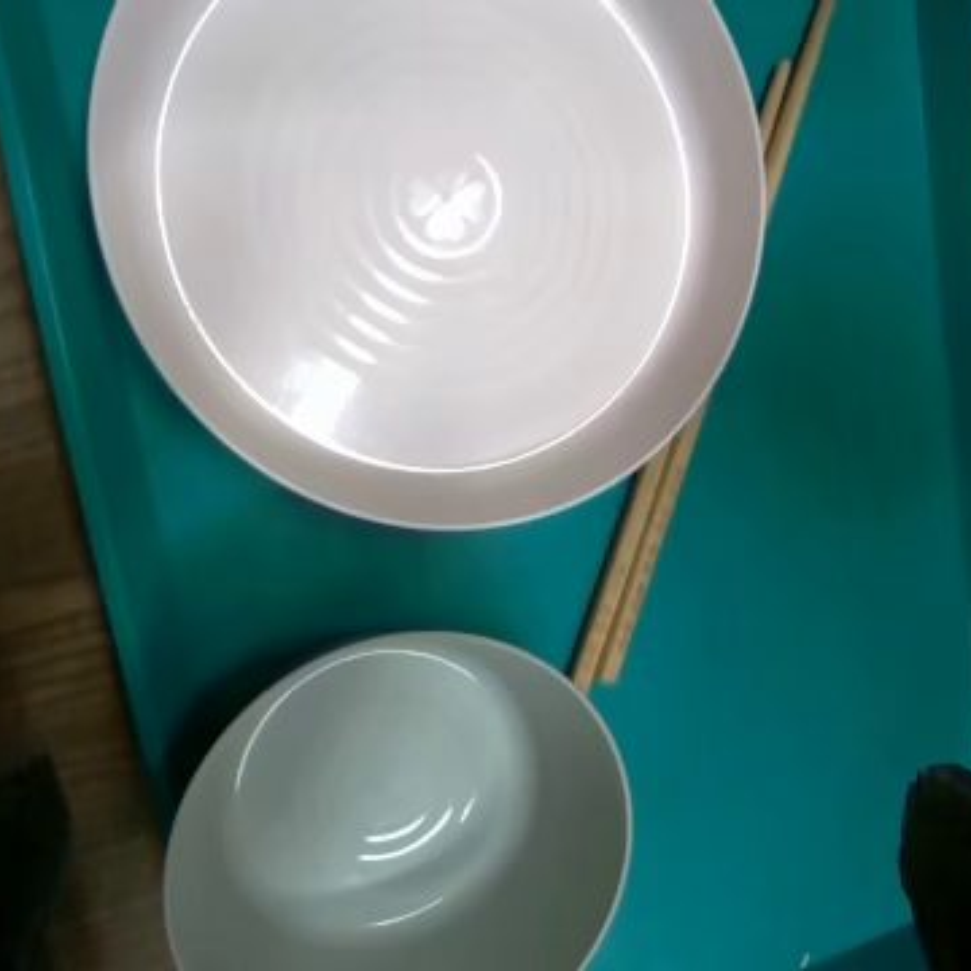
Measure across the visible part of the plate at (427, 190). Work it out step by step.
Actual size ≈ 18.4 cm
Edges: (109, 264), (756, 264)
Apparent size = 756 - 109 = 647 px
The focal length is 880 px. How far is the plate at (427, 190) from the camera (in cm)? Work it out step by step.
Distance = focal length * actual size / apparent size = 880 * 18.4 / 647 = 25.0 cm
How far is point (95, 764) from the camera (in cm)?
24.3
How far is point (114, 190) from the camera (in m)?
0.217
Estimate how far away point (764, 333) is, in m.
0.294
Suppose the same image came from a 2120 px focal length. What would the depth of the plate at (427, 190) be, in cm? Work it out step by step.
Distance = focal length * actual size / apparent size = 2120 * 18.4 / 647 = 60.3 cm
